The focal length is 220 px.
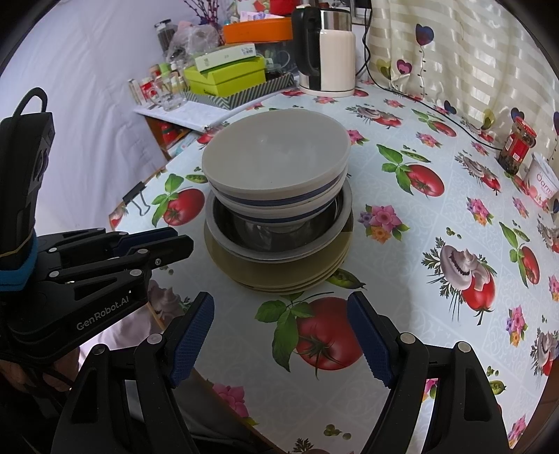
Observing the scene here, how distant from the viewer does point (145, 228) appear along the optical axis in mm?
271

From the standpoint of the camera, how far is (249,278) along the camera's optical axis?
177mm

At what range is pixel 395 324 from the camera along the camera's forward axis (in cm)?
16.7

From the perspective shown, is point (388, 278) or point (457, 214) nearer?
point (388, 278)

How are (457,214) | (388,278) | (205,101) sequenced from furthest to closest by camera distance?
(205,101) > (457,214) > (388,278)

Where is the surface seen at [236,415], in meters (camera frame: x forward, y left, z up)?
(0.138, 0.037, -0.157)

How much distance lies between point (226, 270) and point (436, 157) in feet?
1.24

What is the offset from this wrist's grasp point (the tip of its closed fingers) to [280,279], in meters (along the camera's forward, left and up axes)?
(0.043, 0.000, 0.002)

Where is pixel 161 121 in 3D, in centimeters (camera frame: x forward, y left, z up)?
(80.2, 56.1, 55.6)

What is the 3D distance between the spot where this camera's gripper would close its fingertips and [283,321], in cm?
6.9

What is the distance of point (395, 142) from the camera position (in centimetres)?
30.8

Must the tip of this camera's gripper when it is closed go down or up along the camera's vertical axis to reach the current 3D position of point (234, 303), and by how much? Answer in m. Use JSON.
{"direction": "down", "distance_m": 0.028}

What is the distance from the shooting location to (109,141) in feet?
2.36

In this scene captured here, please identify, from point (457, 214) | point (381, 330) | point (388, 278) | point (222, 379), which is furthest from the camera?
point (457, 214)

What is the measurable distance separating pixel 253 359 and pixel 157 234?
135 millimetres

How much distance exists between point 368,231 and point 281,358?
15.8cm

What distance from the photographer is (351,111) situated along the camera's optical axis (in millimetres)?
378

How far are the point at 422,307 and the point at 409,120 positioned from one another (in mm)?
403

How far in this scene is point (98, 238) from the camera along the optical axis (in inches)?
4.83

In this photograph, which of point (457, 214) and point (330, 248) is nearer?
point (330, 248)

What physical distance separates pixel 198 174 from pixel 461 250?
1.280 feet

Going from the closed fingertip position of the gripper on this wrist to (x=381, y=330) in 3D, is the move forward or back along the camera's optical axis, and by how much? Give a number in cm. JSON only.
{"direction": "back", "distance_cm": 5.1}

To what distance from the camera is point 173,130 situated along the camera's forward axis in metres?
0.84

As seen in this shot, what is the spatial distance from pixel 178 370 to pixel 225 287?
0.486ft

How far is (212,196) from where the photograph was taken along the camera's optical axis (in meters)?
0.19

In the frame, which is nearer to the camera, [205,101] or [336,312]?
[336,312]

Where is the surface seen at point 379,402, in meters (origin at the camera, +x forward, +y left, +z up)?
(0.131, -0.087, -0.143)
